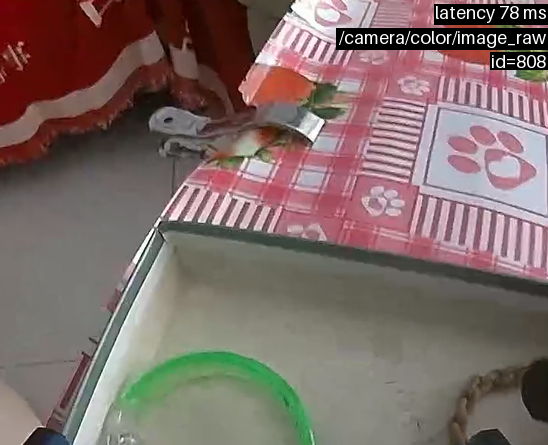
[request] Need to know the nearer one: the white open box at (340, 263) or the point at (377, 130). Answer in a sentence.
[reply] Between the point at (377, 130) and the white open box at (340, 263), the nearer to the camera turns out to be the white open box at (340, 263).
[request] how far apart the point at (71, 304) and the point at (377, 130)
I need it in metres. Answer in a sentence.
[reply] The estimated distance from the point at (377, 130) to the point at (71, 304) is 0.76 meters.
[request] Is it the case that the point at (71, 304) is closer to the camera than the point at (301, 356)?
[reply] No.
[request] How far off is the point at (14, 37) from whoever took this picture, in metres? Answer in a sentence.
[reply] The depth of the point at (14, 37) is 0.79 meters.
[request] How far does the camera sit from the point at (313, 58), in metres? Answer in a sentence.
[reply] The point at (313, 58) sits 0.29 meters from the camera.
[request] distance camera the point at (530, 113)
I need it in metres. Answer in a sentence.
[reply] In this image, the depth of the point at (530, 113) is roughly 0.24 meters.
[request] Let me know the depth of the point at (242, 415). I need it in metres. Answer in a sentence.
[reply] Looking through the camera, the point at (242, 415) is about 0.16 meters away.
